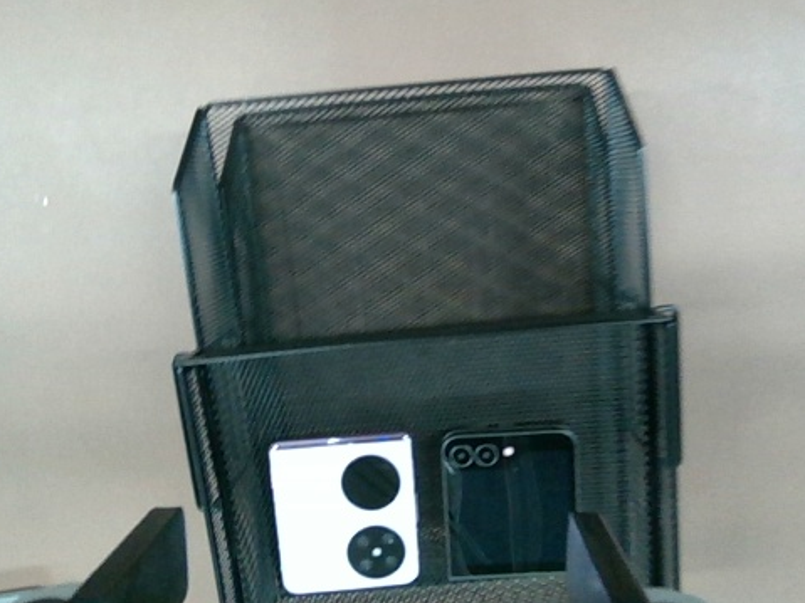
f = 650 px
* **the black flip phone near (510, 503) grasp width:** 6.7 cm
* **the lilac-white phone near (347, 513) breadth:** 7.6 cm
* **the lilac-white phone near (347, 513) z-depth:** 34.3 cm
